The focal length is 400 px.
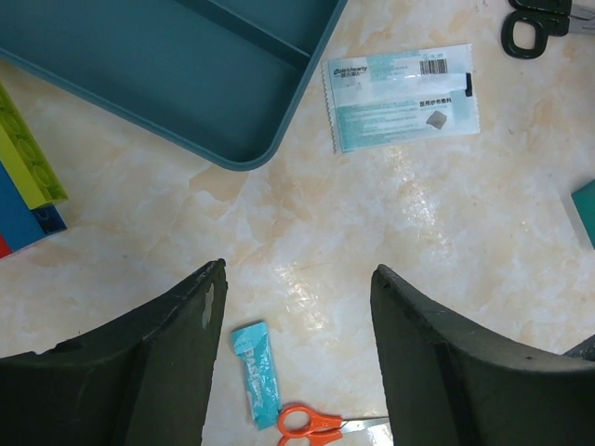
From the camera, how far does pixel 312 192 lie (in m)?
0.265

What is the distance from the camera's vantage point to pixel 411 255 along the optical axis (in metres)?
0.281

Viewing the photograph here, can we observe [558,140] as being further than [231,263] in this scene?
Yes

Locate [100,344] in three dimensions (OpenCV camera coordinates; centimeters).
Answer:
(-3.7, 2.3, 7.4)

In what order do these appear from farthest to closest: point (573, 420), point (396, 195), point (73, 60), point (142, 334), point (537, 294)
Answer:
point (537, 294) > point (396, 195) > point (73, 60) > point (142, 334) > point (573, 420)

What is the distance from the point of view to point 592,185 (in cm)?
29.3

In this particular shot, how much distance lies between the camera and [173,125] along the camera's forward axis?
241mm

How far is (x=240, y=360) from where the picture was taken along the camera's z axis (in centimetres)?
26.9

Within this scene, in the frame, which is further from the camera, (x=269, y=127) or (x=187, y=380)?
(x=269, y=127)

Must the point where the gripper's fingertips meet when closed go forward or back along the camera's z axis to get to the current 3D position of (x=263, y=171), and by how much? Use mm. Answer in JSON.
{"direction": "forward", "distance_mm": 108}

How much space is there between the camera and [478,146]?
28.1cm

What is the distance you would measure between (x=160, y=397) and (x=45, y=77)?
19.0 centimetres

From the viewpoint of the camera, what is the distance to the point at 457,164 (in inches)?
11.01

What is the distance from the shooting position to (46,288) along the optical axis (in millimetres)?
243

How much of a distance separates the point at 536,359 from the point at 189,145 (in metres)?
0.189

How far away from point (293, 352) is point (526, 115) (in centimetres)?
23.4

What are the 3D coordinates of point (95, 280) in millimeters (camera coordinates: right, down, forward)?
(-126, 36, 247)

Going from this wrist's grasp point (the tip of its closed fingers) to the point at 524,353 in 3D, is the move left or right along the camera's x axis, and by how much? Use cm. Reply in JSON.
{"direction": "right", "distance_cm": 4.1}

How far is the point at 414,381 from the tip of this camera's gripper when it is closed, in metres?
0.066

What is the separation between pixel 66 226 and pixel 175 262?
68 mm

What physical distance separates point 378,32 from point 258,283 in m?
0.182

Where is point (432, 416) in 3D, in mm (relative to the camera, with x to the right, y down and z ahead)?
(27, 39, 79)

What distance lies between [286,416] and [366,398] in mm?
59

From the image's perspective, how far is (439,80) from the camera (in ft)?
0.877

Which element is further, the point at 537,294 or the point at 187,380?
the point at 537,294

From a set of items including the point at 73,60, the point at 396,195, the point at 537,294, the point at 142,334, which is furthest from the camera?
the point at 537,294

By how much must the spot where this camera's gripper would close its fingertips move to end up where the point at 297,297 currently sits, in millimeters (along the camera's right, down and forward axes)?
(1, 31, 122)
